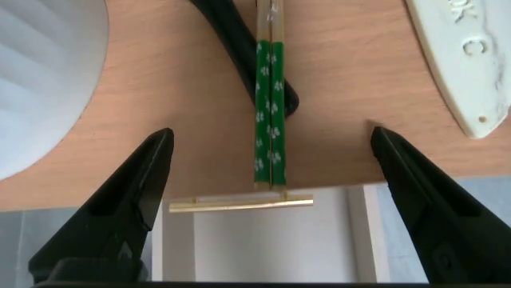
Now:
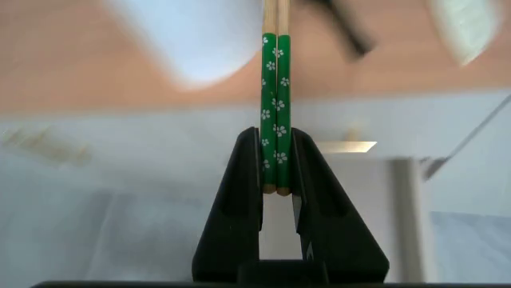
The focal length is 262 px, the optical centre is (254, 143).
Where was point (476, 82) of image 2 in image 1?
[461, 160]
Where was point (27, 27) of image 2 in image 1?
out of view
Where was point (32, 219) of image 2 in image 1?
out of view
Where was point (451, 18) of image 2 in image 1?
[413, 30]
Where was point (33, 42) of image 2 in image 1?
out of view
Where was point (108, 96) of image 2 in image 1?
out of view
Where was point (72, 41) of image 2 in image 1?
out of view
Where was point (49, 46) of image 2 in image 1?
out of view
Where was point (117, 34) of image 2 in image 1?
out of view
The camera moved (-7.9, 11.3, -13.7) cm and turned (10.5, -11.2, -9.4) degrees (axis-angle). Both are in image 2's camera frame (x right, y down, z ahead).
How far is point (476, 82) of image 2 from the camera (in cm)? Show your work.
Match in image 1: (461, 160)
Lens distortion: small
With the camera's turn undone = (461, 160) rotated by (-10.5, 11.2, 9.4) degrees = (563, 267)
Disparity in y = 267 − 82 = 185 px
Pixels from centre = 267 − 143 = 124 px
Depth = (focal length × move down − pixels from centre × move ahead) / disparity = (262 × 11.3 − 124 × (-13.7)) / 185 = (2960.6 − (-1698.8)) / 185 = 4659.4 / 185 = 25.2 cm
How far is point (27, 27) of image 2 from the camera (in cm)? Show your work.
Match in image 1: out of view, so can't triangulate
Depth ≈ 58.9 cm
